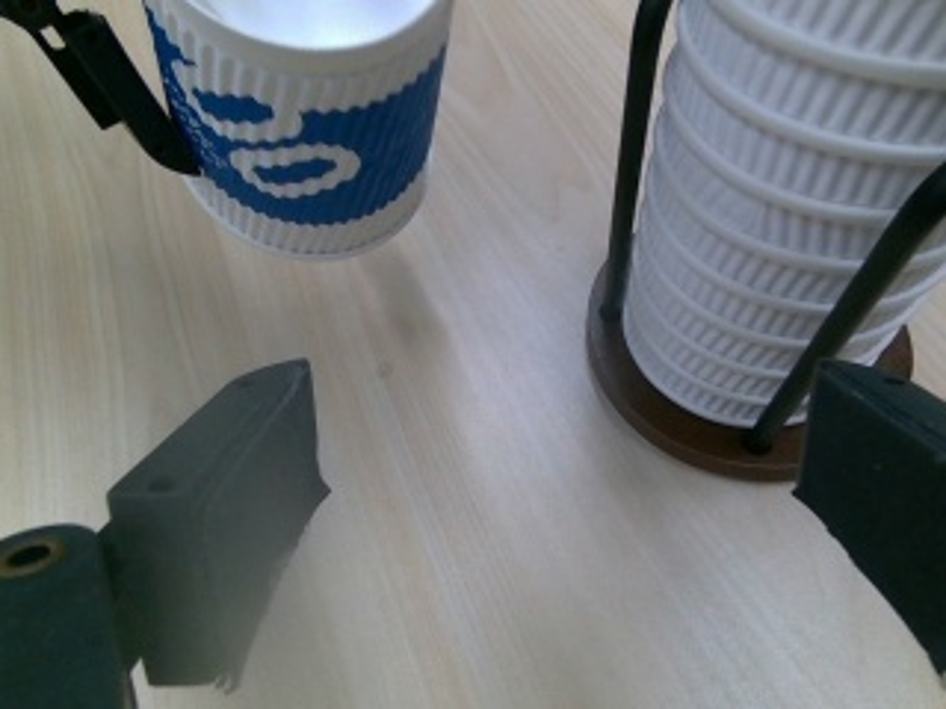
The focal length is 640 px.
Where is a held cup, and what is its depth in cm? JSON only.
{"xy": [311, 125], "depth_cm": 13.4}
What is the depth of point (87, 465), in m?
0.22
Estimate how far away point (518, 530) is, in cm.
19.9
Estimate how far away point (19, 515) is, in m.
0.21
